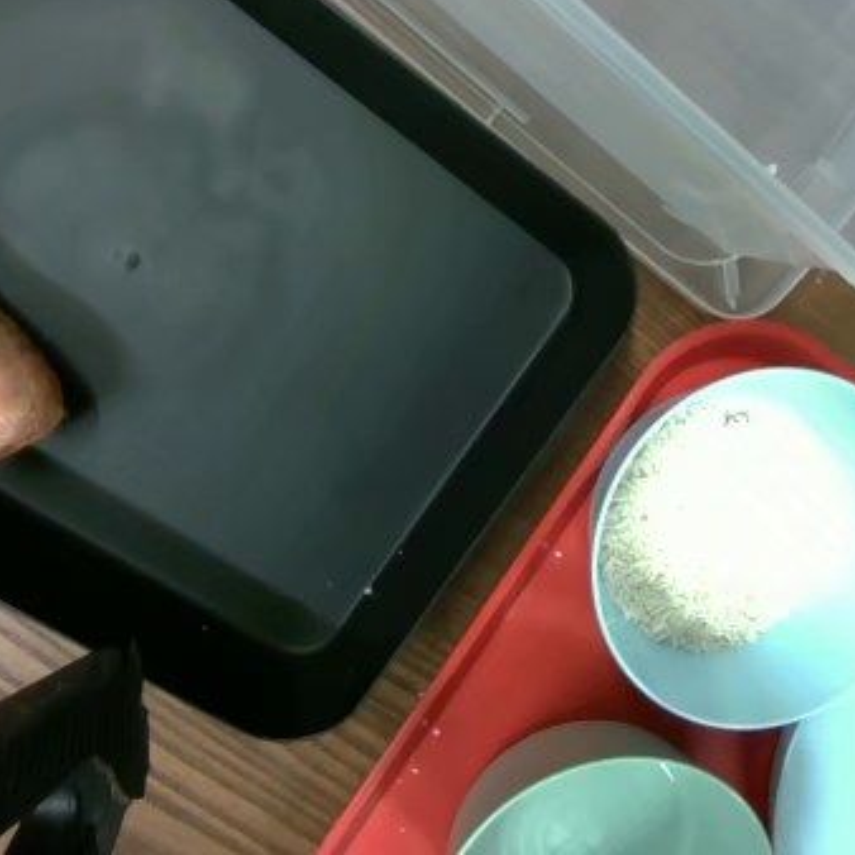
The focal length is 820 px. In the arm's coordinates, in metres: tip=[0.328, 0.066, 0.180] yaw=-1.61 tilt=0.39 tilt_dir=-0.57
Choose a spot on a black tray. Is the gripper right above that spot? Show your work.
Black tray: at (244, 274)
Going straight down, the gripper lands at: (432, 433)
Gap right in the picture ≈ -0.059 m
Gap up in the picture ≈ 0.053 m
Picture right, in the arm's axes = (cos(yaw), sin(yaw)) = (cos(-1.61), sin(-1.61)) = (-0.039, -0.999)
Picture up, in the arm's axes = (-sin(yaw), cos(yaw)) = (0.999, -0.039)
Move = gap right × picture right + gap up × picture up = -0.059 × (-0.039, -0.999) + 0.053 × (0.999, -0.039) = (0.055, 0.057) m
New position = tip + move = (0.328, 0.066) + (0.055, 0.057) = (0.383, 0.123) m
Length of the move = √(0.055² + 0.057²) = 0.079 m
Lined up (within 0.02 m)? 0.079 ≥ 0.02, so no
